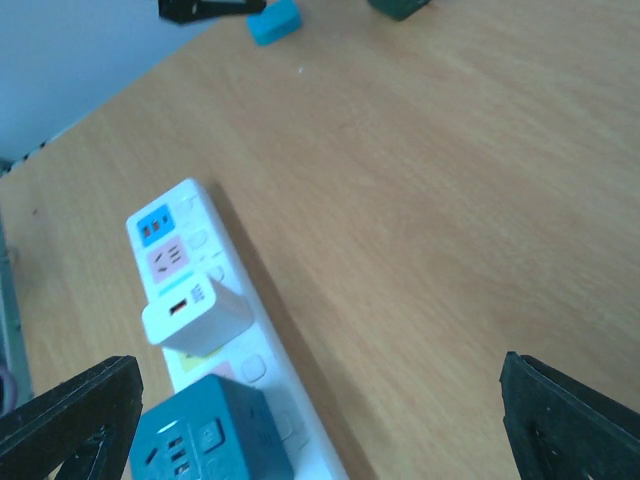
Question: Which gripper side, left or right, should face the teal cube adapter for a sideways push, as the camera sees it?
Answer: Left

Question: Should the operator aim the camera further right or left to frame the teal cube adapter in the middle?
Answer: Left

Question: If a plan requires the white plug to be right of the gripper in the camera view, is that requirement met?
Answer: No

